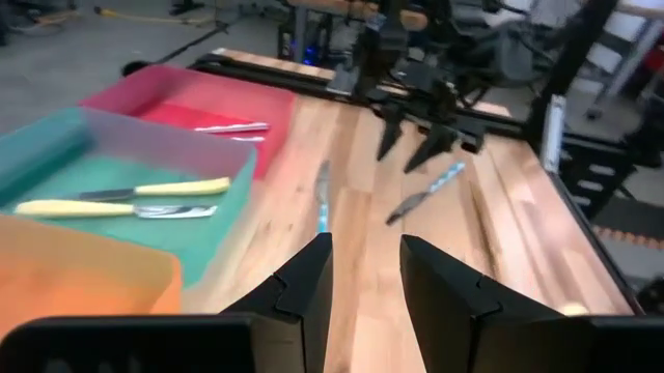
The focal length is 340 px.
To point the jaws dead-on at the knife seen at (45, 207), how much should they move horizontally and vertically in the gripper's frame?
Left: 317 mm, down: 82 mm
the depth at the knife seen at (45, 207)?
351 mm
